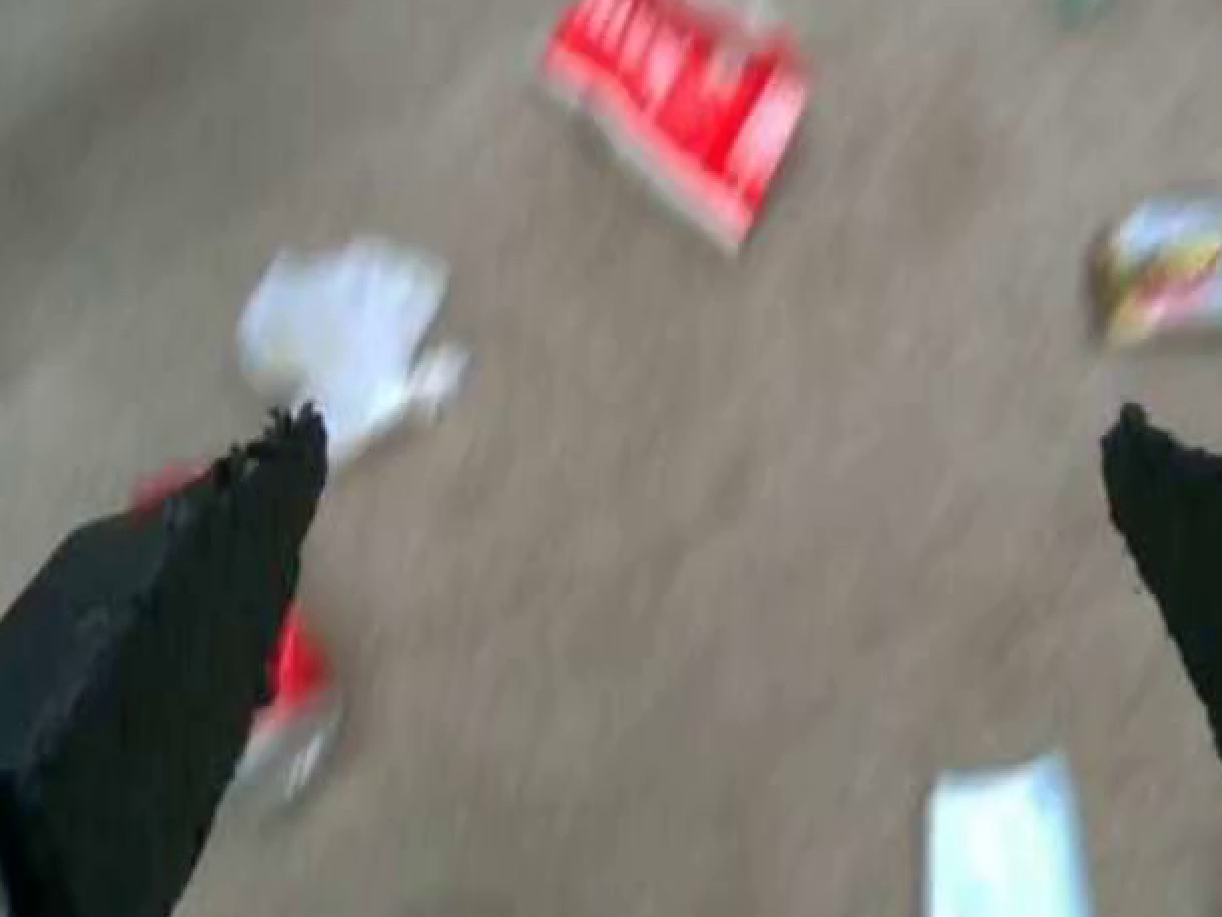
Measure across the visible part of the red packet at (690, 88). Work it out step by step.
True size: about 11.5 cm
Opposite edges: (620, 159), (774, 6)
Size in the image = sqrt((774 - 620)^2 + (159 - 6)^2) = 217 px
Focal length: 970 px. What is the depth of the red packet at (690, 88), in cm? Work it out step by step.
Distance = focal length * true size / size in the image = 970 * 11.5 / 217 = 51.4 cm
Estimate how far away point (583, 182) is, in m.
0.508
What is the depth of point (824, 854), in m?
0.372
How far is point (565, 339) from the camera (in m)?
0.472
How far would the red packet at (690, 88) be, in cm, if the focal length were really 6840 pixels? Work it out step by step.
Distance = focal length * true size / size in the image = 6840 * 11.5 / 217 = 362.5 cm
